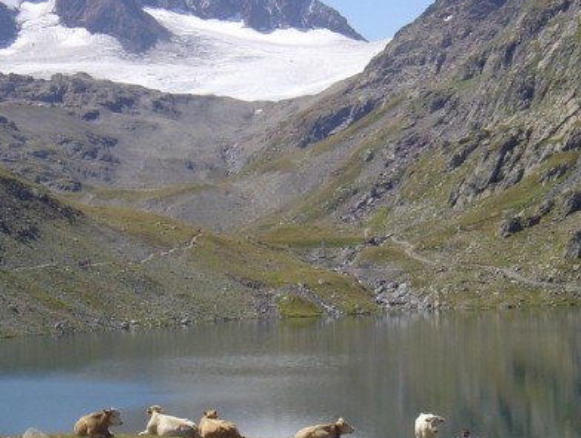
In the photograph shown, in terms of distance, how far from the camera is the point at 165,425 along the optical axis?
5507cm

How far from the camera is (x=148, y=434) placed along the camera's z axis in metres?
55.2

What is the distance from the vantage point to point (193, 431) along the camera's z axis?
5515 centimetres

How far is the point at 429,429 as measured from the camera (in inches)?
2314

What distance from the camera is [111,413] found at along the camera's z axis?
54.1 m

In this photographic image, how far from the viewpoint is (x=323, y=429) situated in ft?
195

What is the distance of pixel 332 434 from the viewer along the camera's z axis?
196 feet

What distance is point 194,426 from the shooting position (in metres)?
55.5

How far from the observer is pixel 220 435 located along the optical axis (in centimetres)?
5439
